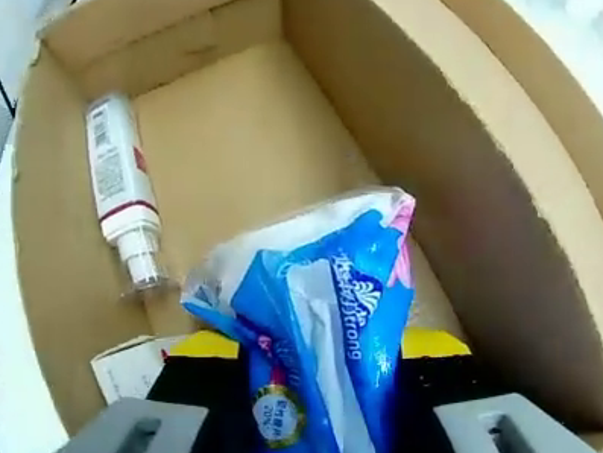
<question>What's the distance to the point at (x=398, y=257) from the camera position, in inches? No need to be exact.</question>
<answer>3</answer>
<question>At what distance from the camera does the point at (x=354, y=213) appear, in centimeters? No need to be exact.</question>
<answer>10</answer>
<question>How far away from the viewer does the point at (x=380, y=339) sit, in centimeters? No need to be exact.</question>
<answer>7</answer>
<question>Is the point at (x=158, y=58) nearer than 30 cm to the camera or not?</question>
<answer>Yes.</answer>
